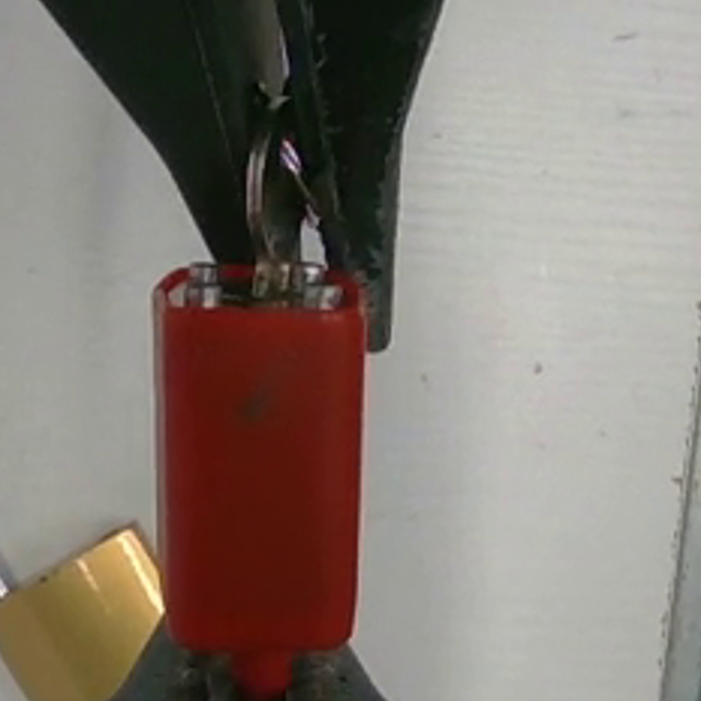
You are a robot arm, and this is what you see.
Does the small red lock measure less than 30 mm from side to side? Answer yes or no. Yes
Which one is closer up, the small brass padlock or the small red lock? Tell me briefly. the small red lock
